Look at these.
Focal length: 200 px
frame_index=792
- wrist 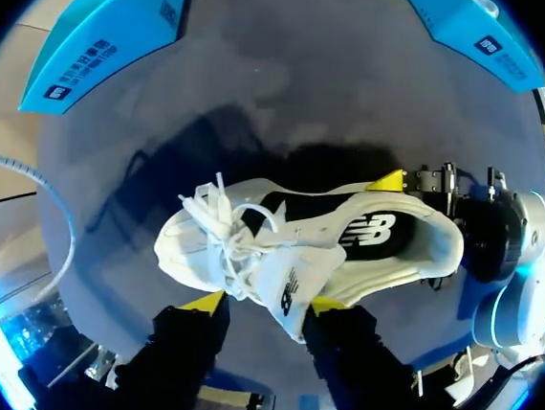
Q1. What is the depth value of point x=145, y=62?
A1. about 8.3 inches

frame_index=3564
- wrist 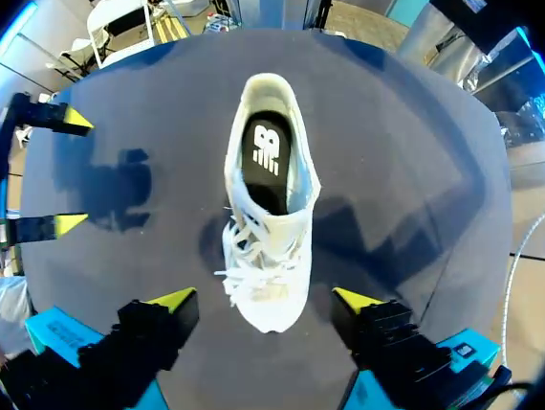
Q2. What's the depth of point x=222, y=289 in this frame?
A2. about 10.4 inches

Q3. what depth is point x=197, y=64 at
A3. about 11.1 inches

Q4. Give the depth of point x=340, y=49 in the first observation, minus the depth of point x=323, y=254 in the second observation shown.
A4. -3.1 inches

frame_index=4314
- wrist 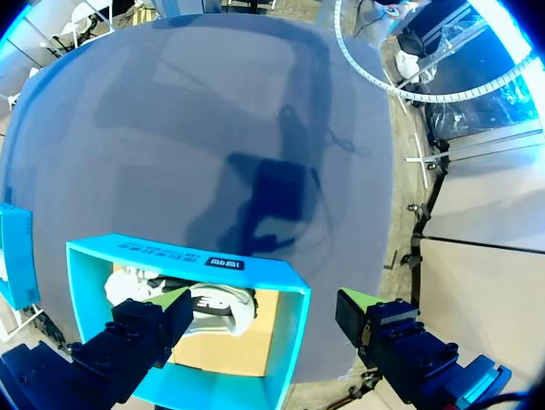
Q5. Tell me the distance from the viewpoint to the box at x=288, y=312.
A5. about 11.1 inches

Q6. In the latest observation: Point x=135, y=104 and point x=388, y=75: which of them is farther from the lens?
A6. point x=388, y=75

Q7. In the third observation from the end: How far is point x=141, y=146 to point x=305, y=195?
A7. about 9.0 inches

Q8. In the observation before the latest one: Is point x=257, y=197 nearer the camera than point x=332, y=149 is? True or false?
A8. true

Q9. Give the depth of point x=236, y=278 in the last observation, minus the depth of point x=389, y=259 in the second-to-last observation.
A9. -1.7 inches

